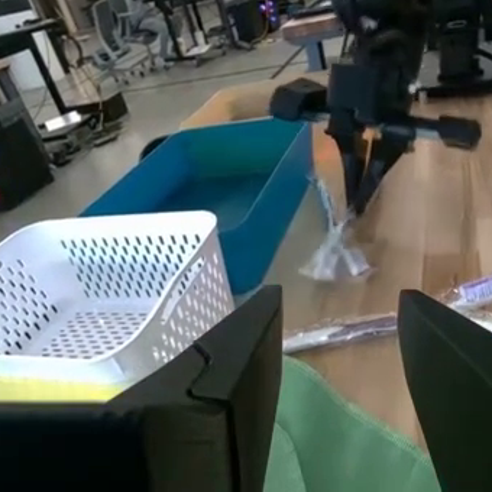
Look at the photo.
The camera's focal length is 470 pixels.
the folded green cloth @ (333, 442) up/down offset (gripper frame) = down 14.3 cm
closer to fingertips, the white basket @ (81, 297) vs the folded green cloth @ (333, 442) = folded green cloth
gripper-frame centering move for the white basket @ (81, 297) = left 21.0 cm; down 14.3 cm
